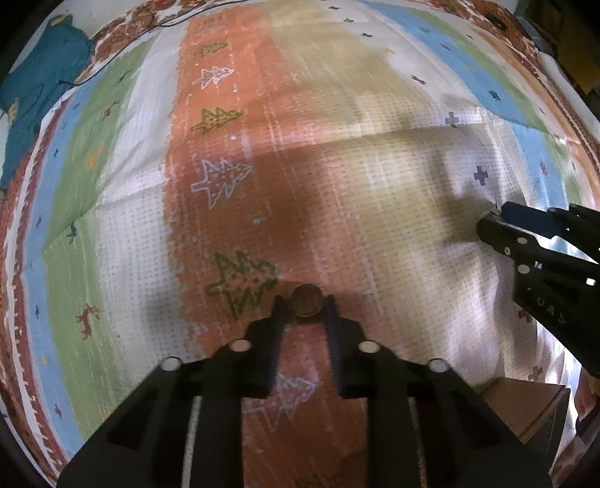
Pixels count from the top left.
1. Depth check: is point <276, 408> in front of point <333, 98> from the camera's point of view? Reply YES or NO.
YES
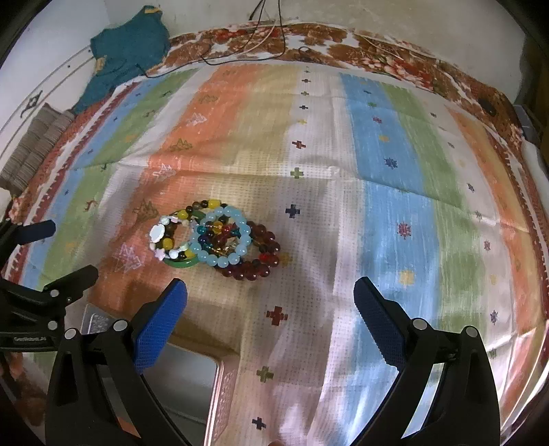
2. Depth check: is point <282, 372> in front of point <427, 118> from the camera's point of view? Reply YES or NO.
YES
